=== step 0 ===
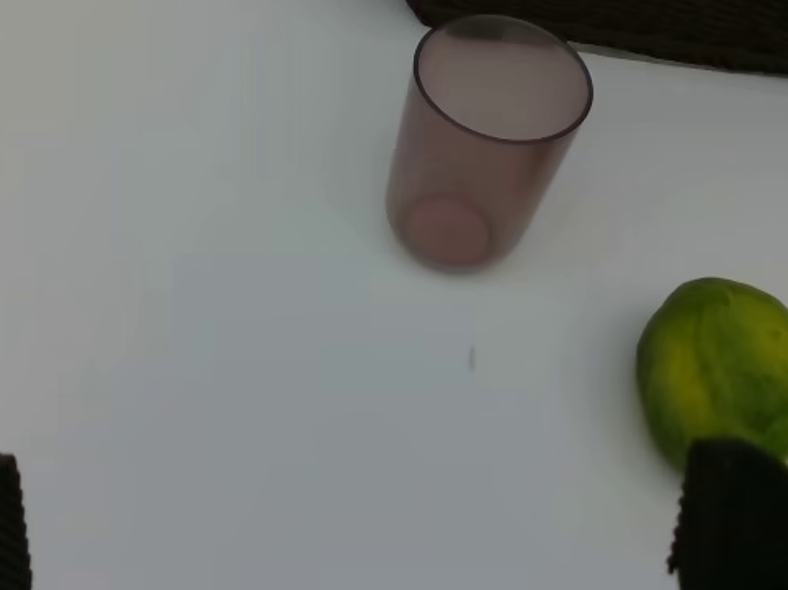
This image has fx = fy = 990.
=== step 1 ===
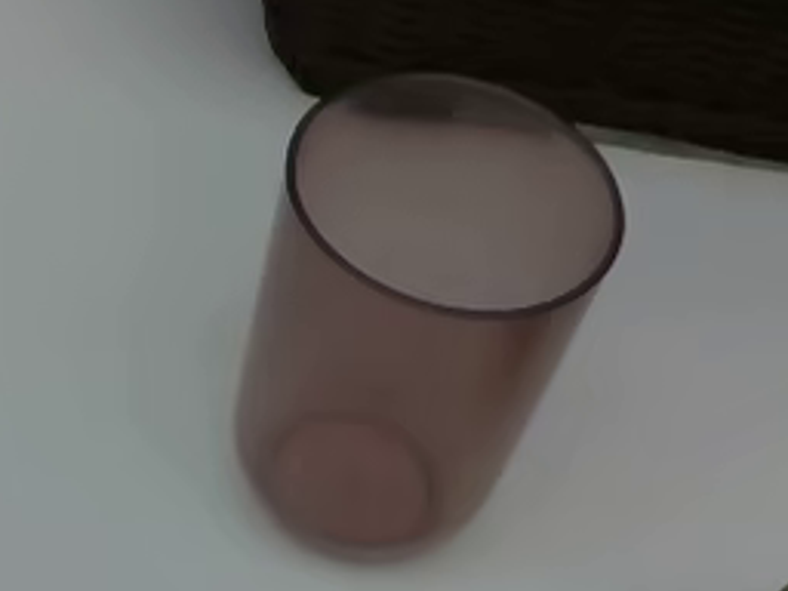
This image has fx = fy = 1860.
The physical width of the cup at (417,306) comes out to 63mm.
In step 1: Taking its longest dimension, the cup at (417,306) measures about 108mm.
